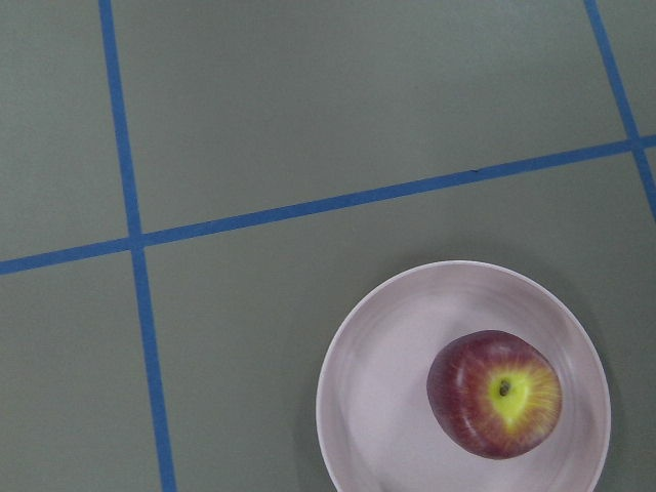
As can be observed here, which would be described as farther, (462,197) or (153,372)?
(462,197)

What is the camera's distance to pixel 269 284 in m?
0.359

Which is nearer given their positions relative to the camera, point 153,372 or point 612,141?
point 153,372

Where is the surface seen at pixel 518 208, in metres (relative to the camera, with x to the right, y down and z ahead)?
(0.148, -0.031, 0.371)

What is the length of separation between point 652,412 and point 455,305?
0.162 metres

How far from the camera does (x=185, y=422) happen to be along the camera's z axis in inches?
13.45

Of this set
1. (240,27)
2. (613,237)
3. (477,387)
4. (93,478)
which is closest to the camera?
(477,387)

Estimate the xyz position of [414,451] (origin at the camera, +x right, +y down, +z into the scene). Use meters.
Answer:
(0.061, 0.143, 0.335)

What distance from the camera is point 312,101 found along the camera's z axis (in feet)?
1.257

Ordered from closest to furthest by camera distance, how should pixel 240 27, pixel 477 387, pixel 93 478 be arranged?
pixel 477 387
pixel 93 478
pixel 240 27

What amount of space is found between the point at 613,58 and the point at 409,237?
23.1cm

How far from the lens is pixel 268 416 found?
343mm

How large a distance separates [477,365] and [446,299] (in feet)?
0.245

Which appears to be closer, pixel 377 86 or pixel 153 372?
pixel 153 372

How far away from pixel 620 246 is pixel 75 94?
44.5cm

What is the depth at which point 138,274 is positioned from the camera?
1.175 feet

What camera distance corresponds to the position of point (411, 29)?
0.395 metres

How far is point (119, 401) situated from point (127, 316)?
6.1cm

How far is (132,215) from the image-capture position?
0.365 metres

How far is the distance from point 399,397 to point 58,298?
26.1cm

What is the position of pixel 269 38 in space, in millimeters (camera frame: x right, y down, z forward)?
(-49, -173, 392)

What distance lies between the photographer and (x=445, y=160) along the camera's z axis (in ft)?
1.236

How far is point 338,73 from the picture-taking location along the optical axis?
15.25 inches
